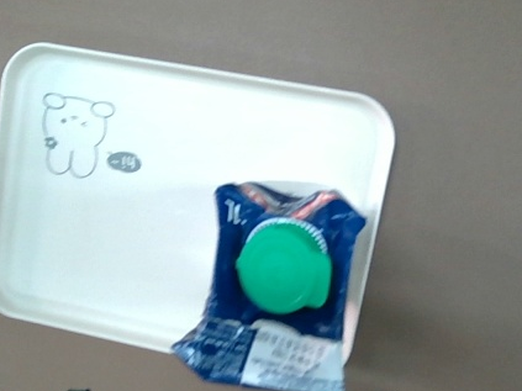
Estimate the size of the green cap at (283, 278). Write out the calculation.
True span ≈ 3.3 cm
Edges: (283, 218), (283, 313)
Span in the image = 313 - 218 = 95 px
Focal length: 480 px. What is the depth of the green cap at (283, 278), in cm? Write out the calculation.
Distance from the camera = focal length · true span / span in the image = 480 · 3.3 / 95 = 16.7 cm
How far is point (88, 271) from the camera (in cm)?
38.8
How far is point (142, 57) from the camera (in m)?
0.369
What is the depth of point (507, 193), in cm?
35.1
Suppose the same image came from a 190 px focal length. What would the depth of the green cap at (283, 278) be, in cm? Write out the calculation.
Distance from the camera = focal length · true span / span in the image = 190 · 3.3 / 95 = 6.6 cm
